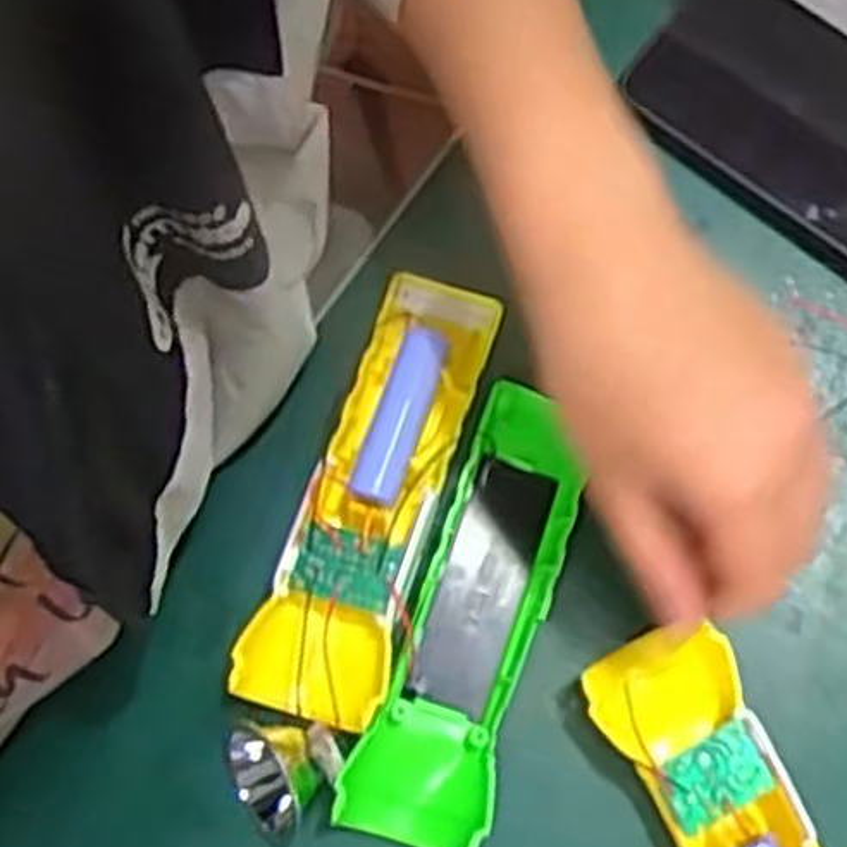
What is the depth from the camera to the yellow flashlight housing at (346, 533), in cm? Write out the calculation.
Edge pixels: (437, 280), (289, 718)
Real span across the line of sight ~ 16.6 cm
Apparent span = sqrt((437 - 289)**2 + (718 - 280)**2) = 462 px
Focal length ~ 1170 px
Depth = focal length * real span / apparent span = 1170 * 16.6 / 462 = 42.0 cm
